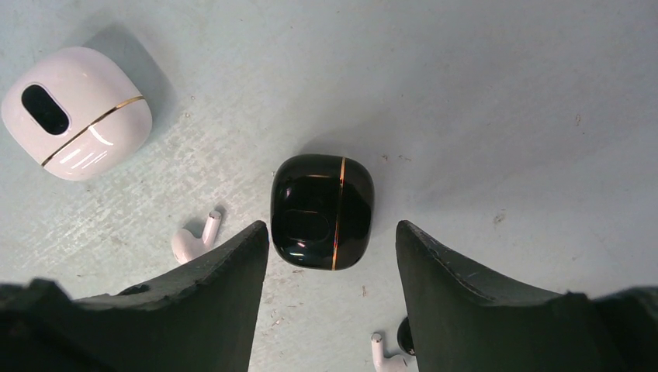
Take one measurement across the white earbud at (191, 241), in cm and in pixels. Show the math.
Physical span ≈ 2.5 cm
Edges: (173, 252), (219, 226)
Apparent span = √((219 - 173)² + (252 - 226)²) = 53 px
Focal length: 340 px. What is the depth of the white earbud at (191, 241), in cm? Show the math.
Depth = focal length × physical span / apparent span = 340 × 2.5 / 53 = 16.0 cm
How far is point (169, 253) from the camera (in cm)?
17.6
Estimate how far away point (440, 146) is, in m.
0.147
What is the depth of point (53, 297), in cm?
4.1
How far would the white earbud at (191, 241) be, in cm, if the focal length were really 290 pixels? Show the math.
Depth = focal length × physical span / apparent span = 290 × 2.5 / 53 = 13.7 cm
